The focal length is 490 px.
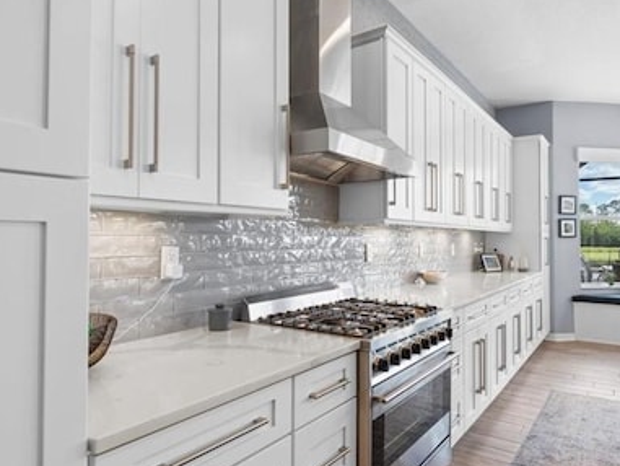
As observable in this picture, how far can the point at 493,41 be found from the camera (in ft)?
13.7

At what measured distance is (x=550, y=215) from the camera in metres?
6.01

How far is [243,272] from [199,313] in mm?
299

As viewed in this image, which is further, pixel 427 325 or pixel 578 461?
pixel 578 461

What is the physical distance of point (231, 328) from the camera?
200 cm

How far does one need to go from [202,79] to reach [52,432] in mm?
1100

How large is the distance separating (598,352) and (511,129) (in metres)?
2.87

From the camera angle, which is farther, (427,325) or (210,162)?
(427,325)

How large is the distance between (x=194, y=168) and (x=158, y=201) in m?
0.18

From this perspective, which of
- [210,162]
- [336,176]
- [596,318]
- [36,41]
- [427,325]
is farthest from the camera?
[596,318]

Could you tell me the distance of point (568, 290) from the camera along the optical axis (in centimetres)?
592

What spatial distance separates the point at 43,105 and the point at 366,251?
2.51 meters

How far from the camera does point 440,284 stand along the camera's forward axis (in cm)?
387

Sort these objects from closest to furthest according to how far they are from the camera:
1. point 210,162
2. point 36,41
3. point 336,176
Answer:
point 36,41 → point 210,162 → point 336,176

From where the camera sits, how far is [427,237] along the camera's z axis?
13.7ft

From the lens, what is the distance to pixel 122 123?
1324 millimetres

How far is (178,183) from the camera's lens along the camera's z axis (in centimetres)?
148

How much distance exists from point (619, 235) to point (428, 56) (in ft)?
12.6

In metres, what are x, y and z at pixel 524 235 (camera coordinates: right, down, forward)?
(2.45, 0.02, 5.55)

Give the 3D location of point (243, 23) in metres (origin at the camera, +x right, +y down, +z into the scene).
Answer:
(-0.24, -0.76, 1.74)

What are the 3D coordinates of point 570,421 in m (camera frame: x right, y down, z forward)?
(1.78, 1.28, 3.35)

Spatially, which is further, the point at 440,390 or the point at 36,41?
the point at 440,390

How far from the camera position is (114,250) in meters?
1.68
